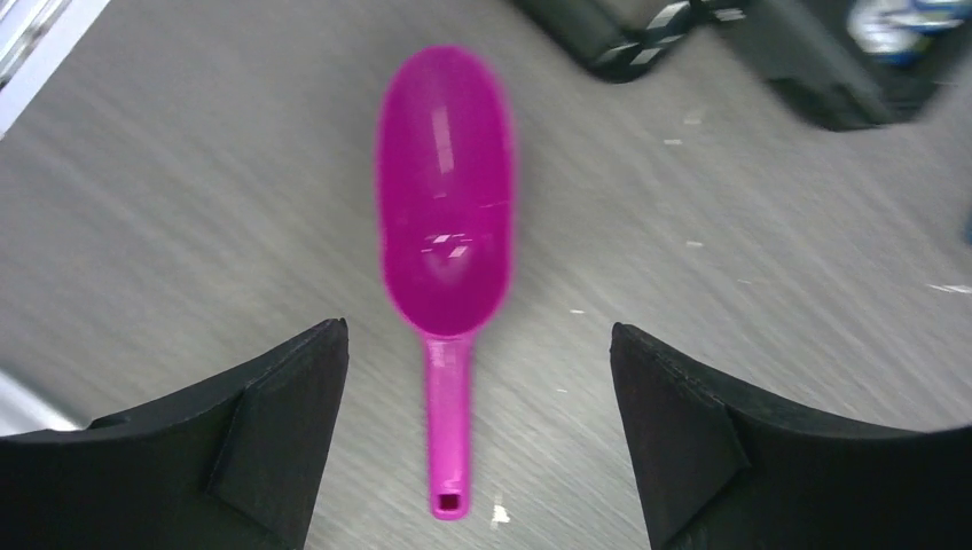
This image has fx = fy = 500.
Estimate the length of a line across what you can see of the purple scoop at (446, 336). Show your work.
Real size: about 22.9 cm
Endpoints: (446, 46), (446, 519)
Apparent size = 519 - 46 = 473 px
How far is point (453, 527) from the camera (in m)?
0.285
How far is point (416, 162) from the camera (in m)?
0.202
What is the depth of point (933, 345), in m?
0.287
